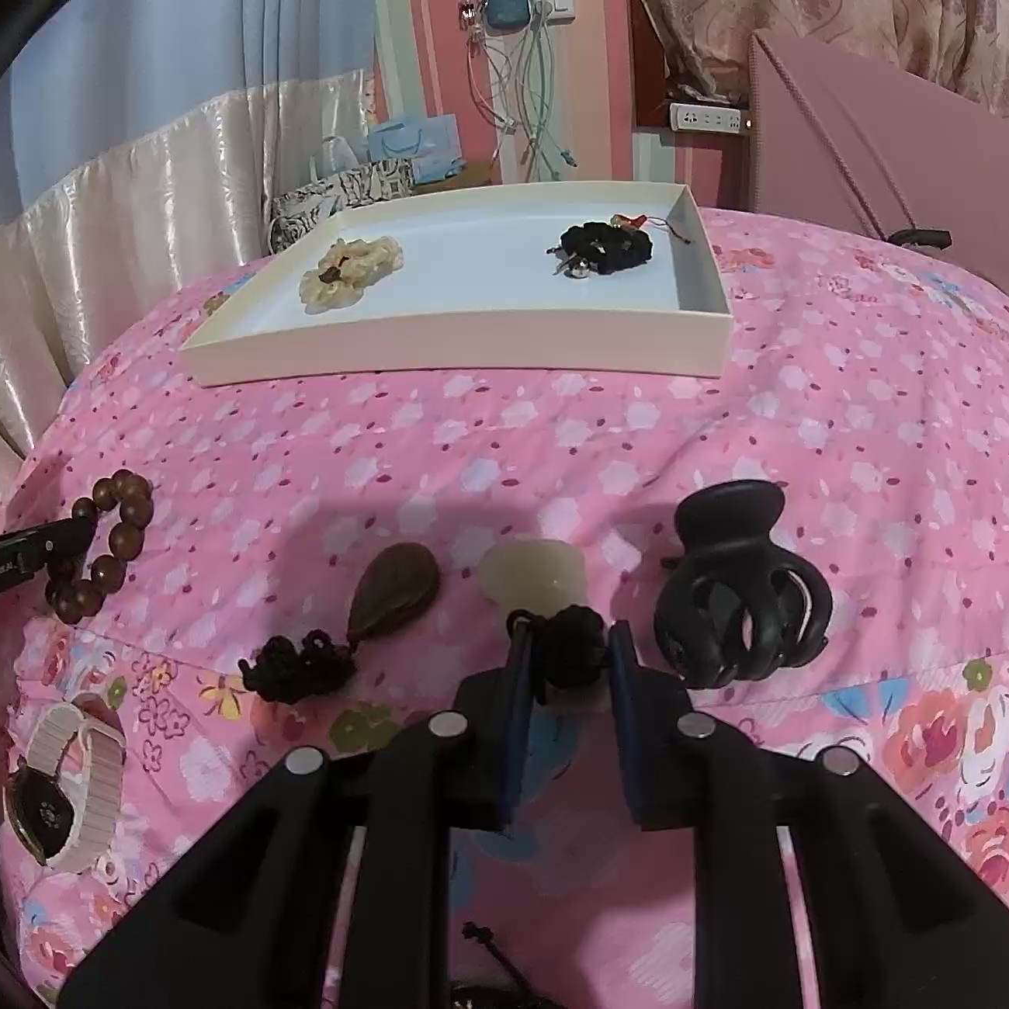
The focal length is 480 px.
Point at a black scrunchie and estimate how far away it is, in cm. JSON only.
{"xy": [607, 244], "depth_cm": 28.0}
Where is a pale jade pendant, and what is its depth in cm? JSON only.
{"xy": [533, 574], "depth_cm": 14.9}
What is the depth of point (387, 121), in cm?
75.1
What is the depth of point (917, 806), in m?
0.090
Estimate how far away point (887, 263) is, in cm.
29.1
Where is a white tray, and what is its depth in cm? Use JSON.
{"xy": [452, 358], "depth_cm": 22.1}
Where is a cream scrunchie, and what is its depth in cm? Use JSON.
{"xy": [351, 272], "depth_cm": 28.6}
